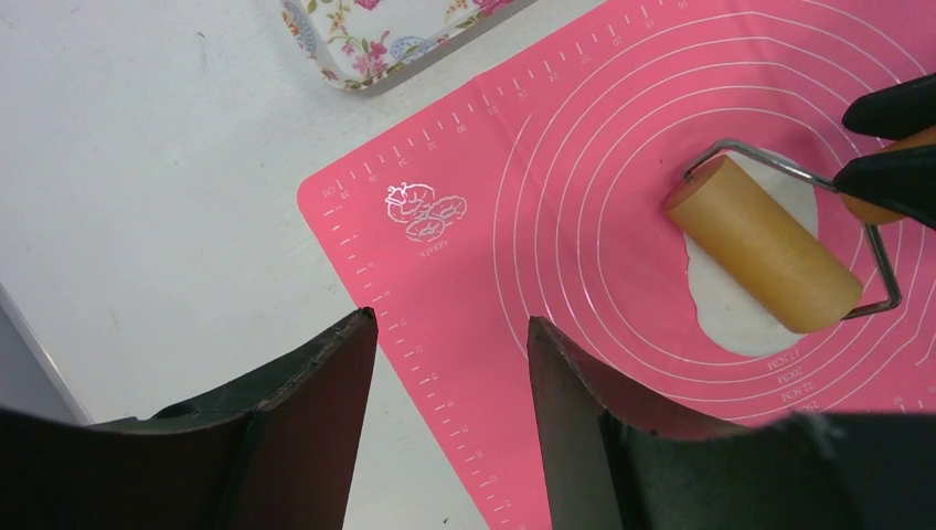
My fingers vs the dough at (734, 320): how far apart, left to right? Looks like 0.161 m right.
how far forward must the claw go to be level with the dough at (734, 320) 0.073 m in the pointing direction.
